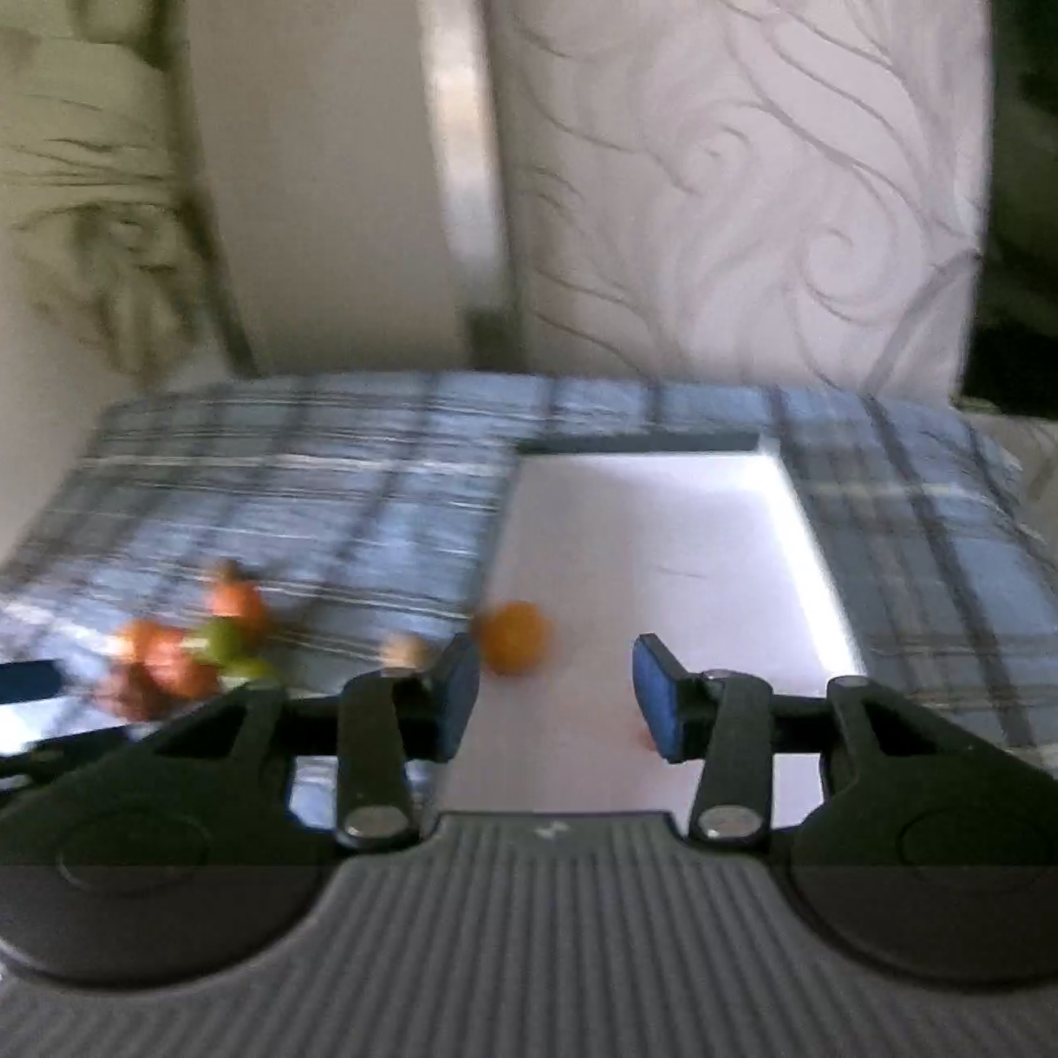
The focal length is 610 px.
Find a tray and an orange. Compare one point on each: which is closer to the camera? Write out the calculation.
Tray: at (640, 443), depth ≈ 39.2 cm
Orange: at (514, 636), depth ≈ 27.2 cm
Comparison: 27.2 < 39.2
Closer to the camera: orange
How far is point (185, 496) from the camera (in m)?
0.454
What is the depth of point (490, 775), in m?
0.235
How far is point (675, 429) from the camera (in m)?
0.463
